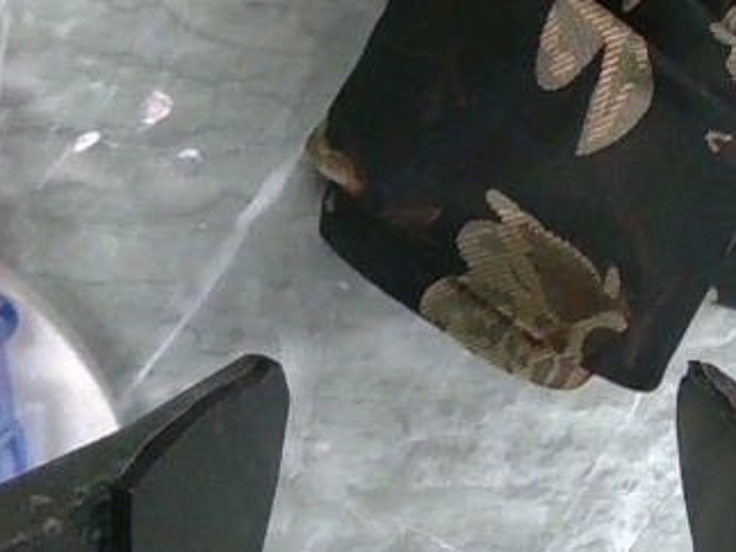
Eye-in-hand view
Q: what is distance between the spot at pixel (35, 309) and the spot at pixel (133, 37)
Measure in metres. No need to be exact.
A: Approximately 0.05 m.
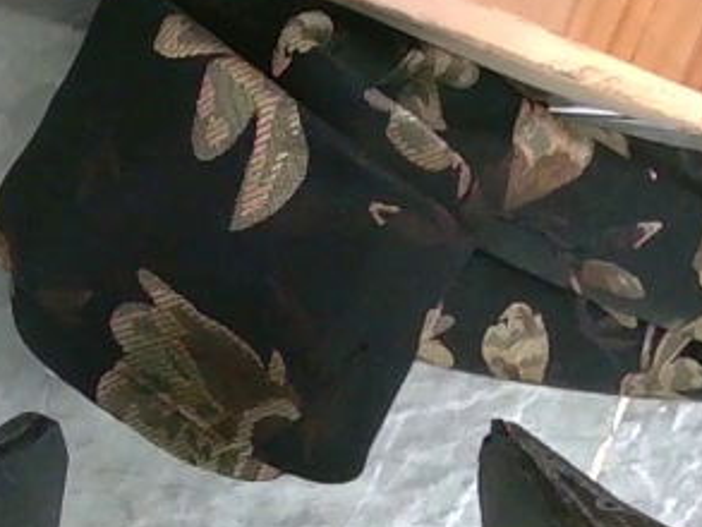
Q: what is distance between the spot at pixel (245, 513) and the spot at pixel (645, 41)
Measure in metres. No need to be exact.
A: Approximately 0.13 m.
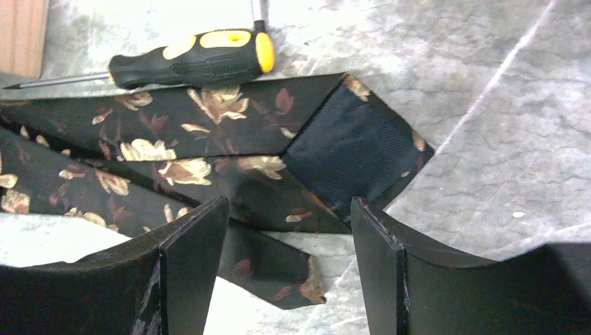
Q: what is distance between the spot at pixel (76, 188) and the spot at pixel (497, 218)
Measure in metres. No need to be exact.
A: Approximately 0.22 m.
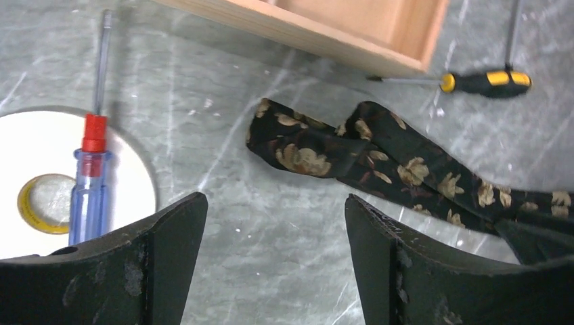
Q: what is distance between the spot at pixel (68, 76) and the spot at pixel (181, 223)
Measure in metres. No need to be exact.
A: Approximately 0.15 m.
